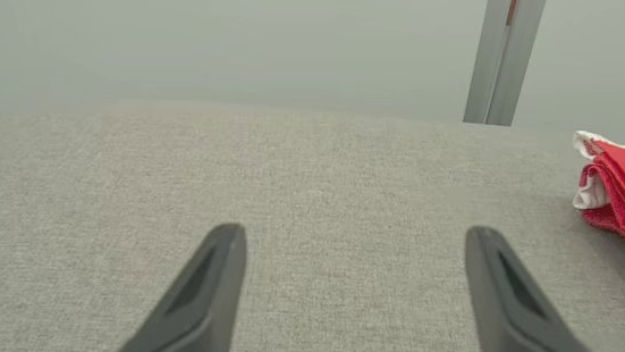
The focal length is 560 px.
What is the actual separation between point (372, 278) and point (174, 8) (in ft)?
2.01

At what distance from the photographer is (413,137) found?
46.1cm

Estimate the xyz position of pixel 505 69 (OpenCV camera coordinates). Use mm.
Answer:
(278, -153, 789)

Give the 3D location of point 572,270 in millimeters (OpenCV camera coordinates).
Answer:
(147, 53, 301)

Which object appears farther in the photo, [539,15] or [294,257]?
[539,15]

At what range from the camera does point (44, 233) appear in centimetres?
31.6

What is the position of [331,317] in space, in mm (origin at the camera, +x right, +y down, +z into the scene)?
(10, 69, 263)

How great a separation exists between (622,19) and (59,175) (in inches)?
28.75

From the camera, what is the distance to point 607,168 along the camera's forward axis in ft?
1.02

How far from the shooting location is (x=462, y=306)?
10.76 inches

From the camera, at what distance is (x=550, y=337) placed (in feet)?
0.25

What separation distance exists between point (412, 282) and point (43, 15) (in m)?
0.72

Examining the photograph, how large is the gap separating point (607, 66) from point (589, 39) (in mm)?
51

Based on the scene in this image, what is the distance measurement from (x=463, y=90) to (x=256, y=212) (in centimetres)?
55.4

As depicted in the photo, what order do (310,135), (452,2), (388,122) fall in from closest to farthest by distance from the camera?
(310,135), (388,122), (452,2)

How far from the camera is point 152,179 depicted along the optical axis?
14.58 inches

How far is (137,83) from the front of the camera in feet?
2.74

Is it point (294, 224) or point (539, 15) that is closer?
point (294, 224)

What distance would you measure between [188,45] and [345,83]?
0.753ft

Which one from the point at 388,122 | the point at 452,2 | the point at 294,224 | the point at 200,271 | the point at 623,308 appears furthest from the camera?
the point at 452,2

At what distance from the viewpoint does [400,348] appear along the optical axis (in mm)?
249

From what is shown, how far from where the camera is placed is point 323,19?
2.536 ft

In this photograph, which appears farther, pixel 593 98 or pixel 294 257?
pixel 593 98
